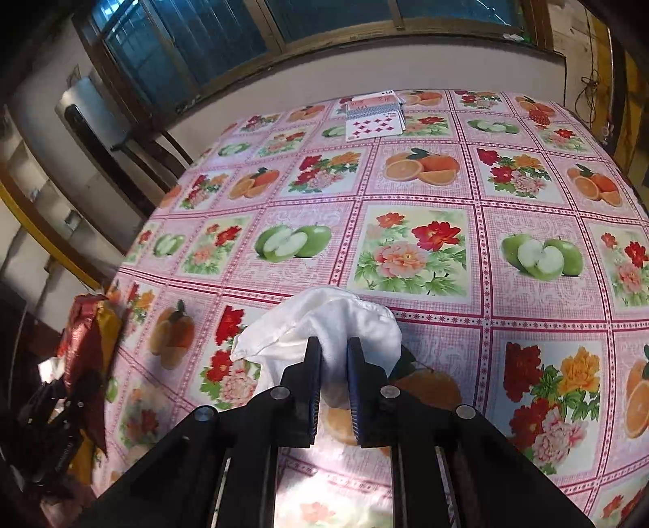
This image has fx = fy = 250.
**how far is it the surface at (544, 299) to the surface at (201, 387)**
The vector from the surface at (544, 299) to the surface at (201, 387) has a length of 11.8 inches.

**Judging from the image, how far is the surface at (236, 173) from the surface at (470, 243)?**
Measured in 3D, the distance from the surface at (236, 173) to the surface at (470, 243) is 15.3 inches.

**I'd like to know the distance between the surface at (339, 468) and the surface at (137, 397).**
Straight-line distance, the surface at (339, 468) to the surface at (137, 397): 9.9 inches.

